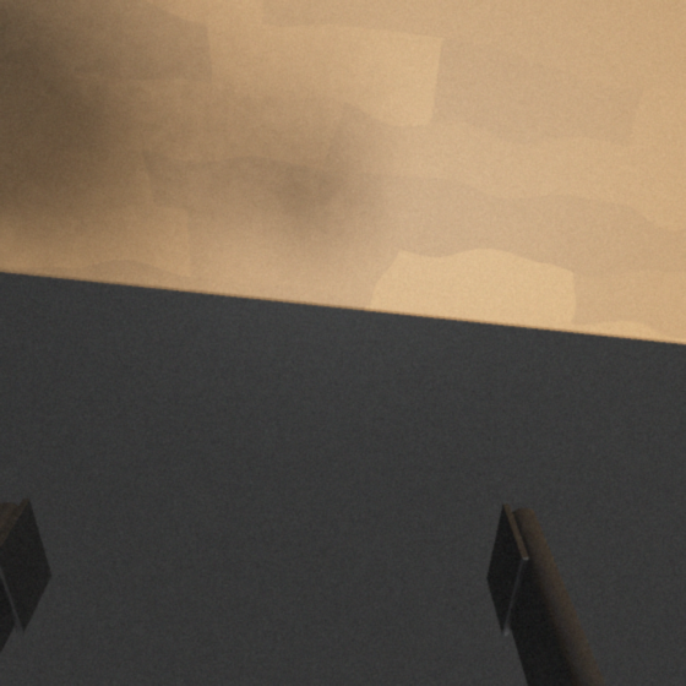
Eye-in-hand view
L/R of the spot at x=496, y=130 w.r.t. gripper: right
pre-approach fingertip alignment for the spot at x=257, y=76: left 0.01 meters; up 0.08 meters
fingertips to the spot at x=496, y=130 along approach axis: 0.13 meters
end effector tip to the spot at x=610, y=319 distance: 0.19 meters
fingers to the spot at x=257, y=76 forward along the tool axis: 0.13 meters
